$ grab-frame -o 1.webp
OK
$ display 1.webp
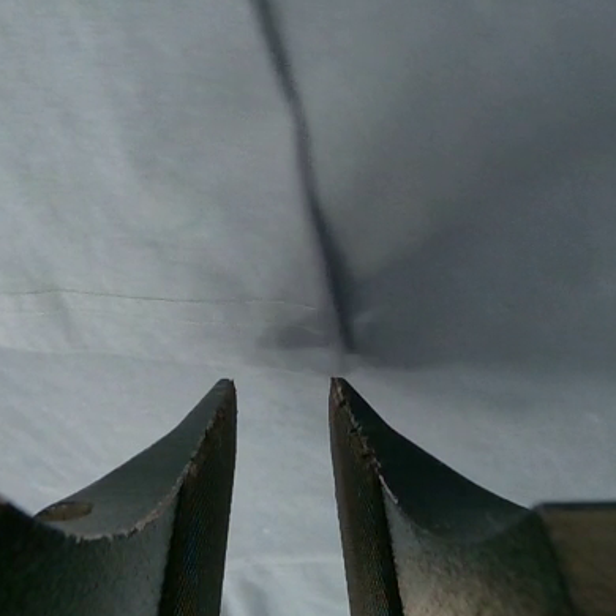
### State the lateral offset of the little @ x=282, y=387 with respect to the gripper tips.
0.1 cm to the left

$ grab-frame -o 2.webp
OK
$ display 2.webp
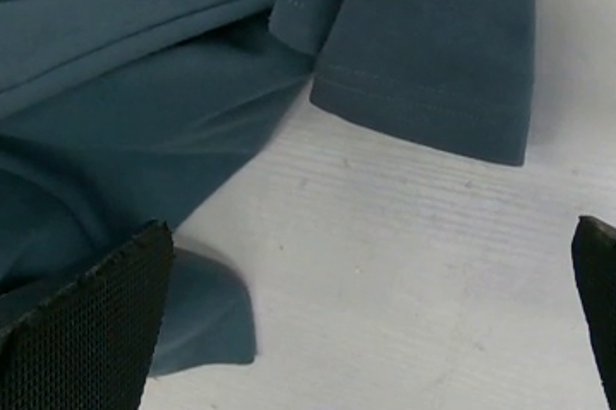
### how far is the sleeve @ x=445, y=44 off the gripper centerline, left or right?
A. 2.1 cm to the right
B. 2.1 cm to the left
A

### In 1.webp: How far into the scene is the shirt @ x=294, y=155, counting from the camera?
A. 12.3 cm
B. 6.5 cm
A

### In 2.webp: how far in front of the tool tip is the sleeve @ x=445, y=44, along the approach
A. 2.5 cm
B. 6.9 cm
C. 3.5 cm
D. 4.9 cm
B

